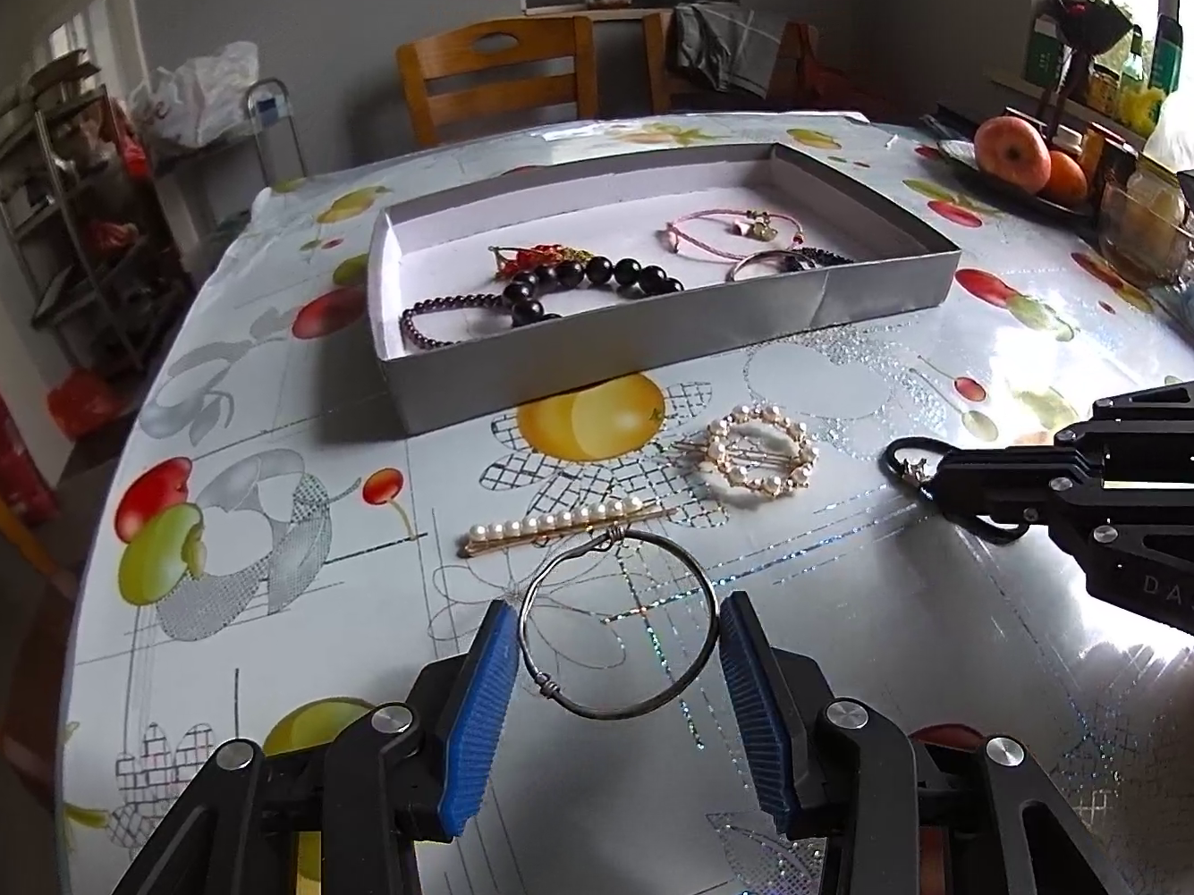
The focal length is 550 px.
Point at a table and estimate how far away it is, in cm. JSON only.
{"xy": [265, 442], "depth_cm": 21.1}
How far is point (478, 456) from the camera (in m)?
0.199
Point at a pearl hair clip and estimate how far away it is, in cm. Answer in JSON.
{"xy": [564, 524], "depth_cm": 17.5}
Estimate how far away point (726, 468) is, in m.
0.184
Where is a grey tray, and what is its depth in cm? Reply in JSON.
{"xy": [882, 294], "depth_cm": 24.1}
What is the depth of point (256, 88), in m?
0.694
